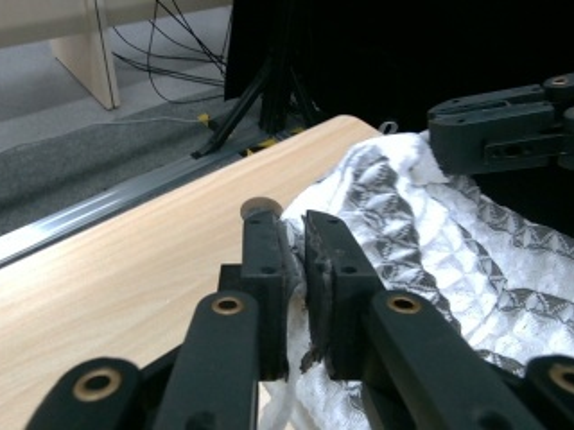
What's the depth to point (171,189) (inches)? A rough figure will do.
52 inches

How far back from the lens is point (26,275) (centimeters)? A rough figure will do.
33 centimeters

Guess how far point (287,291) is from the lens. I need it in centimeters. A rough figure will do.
8 centimeters

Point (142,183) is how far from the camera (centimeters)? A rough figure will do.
127 centimeters

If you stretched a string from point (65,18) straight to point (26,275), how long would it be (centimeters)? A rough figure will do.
125 centimeters

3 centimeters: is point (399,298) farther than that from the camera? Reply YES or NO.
YES

